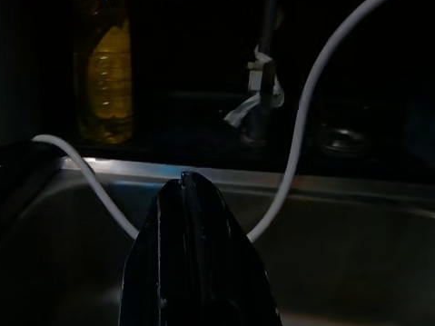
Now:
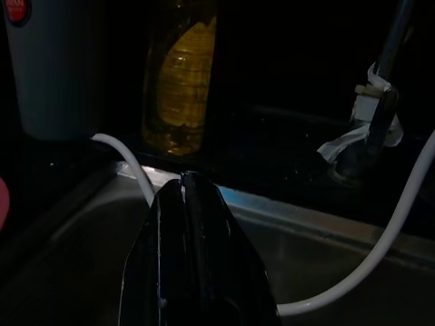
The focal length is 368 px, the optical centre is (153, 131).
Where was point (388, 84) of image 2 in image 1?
[269, 59]
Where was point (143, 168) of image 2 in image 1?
[85, 159]
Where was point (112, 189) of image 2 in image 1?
[58, 181]
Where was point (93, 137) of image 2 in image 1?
[34, 138]
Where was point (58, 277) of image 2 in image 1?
[20, 263]
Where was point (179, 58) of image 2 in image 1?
[102, 58]
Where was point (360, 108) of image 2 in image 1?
[253, 80]
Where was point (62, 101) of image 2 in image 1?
[0, 109]
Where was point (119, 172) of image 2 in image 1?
[62, 167]
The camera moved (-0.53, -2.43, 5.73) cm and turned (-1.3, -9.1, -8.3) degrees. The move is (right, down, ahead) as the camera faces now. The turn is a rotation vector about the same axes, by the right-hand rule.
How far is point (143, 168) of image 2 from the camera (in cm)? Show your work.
In image 1: (85, 159)
Lens distortion: small
Without the rotation = (85, 159) rotated by (1.3, 9.1, 8.3) degrees = (141, 144)
Shift in y = 144 − 168 = -24 px
Pixels from centre = 144 − 131 = 13 px
Depth = (focal length × move down − pixels from centre × move ahead) ÷ shift = (368 × (-2.43) − 13 × 5.73) ÷ (-24) = (-894.24 − 74.49) ÷ (-24) = -968.73 ÷ (-24) = 40.4 cm
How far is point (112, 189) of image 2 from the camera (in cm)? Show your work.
In image 1: (58, 181)
Lens distortion: small
Without the rotation = (58, 181) rotated by (1.3, 9.1, 8.3) degrees = (113, 162)
Shift in y = 162 − 189 = -27 px
Pixels from centre = 162 − 131 = 31 px
Depth = (focal length × move down − pixels from centre × move ahead) ÷ shift = (368 × (-2.43) − 31 × 5.73) ÷ (-27) = (-894.24 − 177.63) ÷ (-27) = -1071.87 ÷ (-27) = 39.7 cm
